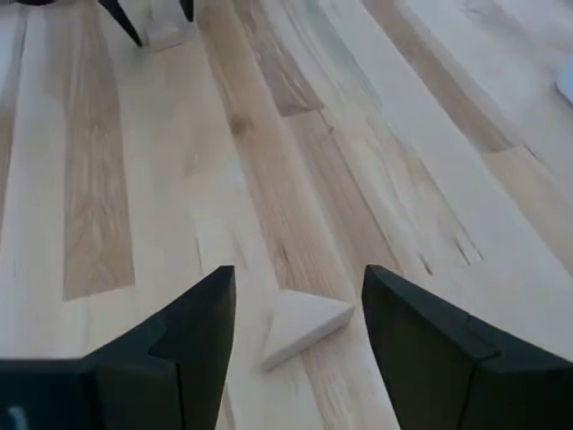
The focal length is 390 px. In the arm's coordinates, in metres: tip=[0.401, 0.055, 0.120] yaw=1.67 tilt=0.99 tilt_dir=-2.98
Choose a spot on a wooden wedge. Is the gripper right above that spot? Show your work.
Wooden wedge: pixel (306, 327)
Going straight down, the gripper lands at: (304, 387)
Gap right in the picture ≈ 0.001 m
Gap up in the picture ≈ 0.023 m
Picture right, in the arm's axes = (cos(yaw), sin(yaw)) = (cos(1.67), sin(1.67)) = (-0.099, 0.995)
Picture up, in the arm's axes = (-sin(yaw), cos(yaw)) = (-0.995, -0.099)
Move = gap right × picture right + gap up × picture up = 0.001 × (-0.099, 0.995) + 0.023 × (-0.995, -0.099) = (-0.023, -0.001) m
Target = tip + move = (0.401, 0.055) + (-0.023, -0.001) = (0.378, 0.054) m
Length of the move = √((-0.023)² + (-0.001)²) = 0.023 m
Lined up (within 0.02 m)? 0.023 ≥ 0.02, so no
